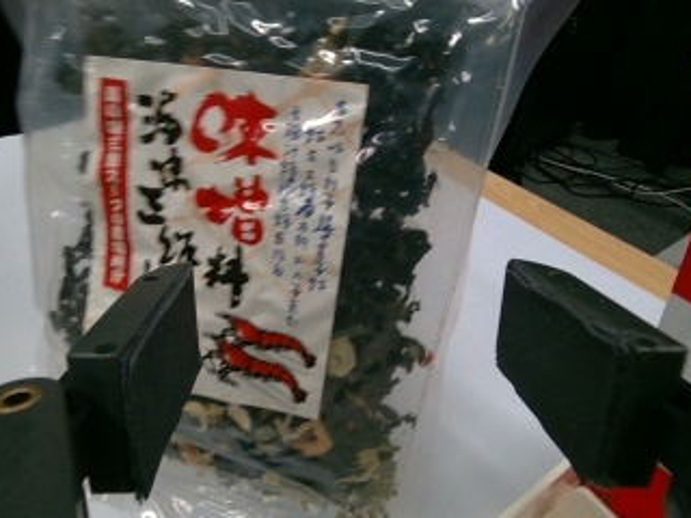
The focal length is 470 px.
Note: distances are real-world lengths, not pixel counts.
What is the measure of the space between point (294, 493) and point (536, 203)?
0.347 meters

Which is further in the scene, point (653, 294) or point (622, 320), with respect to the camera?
point (653, 294)

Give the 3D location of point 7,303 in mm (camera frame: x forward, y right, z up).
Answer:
(300, -231, -30)

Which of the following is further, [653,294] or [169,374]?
[653,294]

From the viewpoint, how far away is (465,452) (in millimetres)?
250

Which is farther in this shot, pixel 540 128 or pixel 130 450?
pixel 540 128

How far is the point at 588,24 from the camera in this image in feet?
5.046

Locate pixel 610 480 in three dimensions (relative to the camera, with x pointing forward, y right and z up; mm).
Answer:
(74, 40, -34)

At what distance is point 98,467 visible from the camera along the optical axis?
6.5cm

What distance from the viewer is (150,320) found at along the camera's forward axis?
0.074 metres

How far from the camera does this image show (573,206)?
5.508ft

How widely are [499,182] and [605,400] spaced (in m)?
0.431

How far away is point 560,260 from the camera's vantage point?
0.377 metres

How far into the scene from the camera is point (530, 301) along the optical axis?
9.1 centimetres

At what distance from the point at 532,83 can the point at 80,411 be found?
1.637m

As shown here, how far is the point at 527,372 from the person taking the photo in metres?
0.092

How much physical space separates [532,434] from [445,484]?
5.9cm
